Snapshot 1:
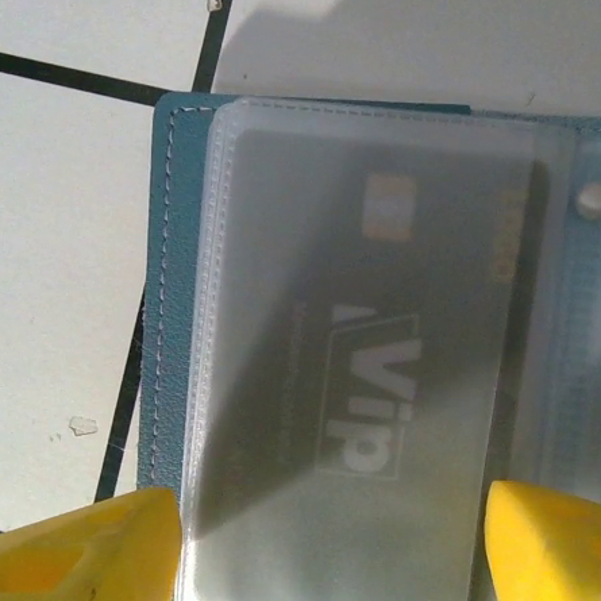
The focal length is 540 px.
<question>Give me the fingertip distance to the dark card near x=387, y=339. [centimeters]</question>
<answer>3.2</answer>
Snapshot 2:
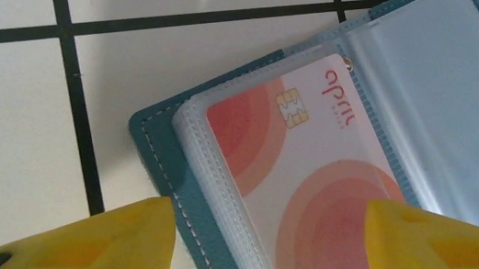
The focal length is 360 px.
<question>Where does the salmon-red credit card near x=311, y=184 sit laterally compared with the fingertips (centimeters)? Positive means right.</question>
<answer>1.3</answer>
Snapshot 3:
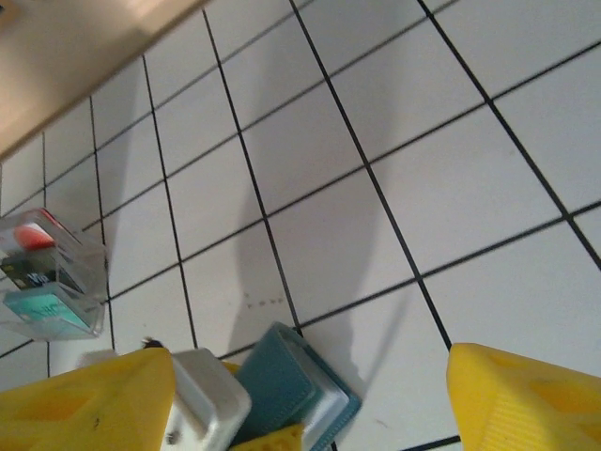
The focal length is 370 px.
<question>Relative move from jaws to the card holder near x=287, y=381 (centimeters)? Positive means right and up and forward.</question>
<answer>(-1.1, -11.8, 9.9)</answer>
